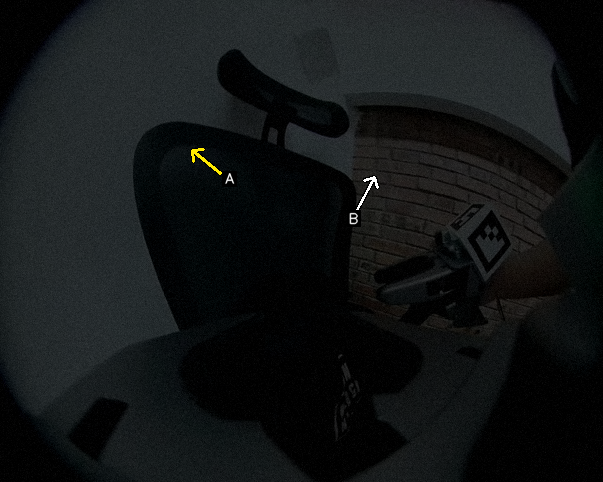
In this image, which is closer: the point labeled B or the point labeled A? The point labeled A.
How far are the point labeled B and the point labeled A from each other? 66.2 centimetres.
